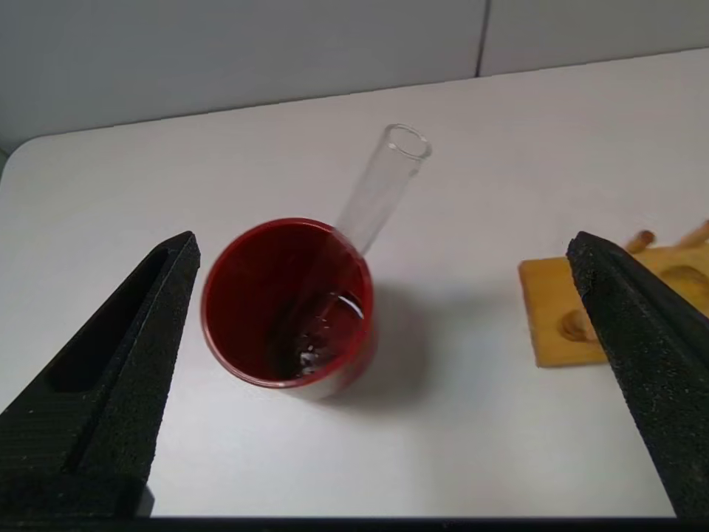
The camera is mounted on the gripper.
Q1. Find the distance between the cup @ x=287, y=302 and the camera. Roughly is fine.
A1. It's about 12 inches away.

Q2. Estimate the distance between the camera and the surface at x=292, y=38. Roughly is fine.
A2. About 13 inches from the camera.

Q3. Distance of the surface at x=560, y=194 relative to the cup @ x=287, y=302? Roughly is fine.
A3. That's roughly 8 inches.

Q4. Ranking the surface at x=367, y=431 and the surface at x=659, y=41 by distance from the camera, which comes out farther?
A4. Looks like the surface at x=659, y=41.

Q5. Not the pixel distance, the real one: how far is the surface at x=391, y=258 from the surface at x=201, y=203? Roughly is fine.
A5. Just about 6 inches.

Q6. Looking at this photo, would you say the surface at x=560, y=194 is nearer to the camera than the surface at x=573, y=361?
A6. No

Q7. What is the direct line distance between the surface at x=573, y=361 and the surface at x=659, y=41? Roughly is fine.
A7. Looks like 10 inches.

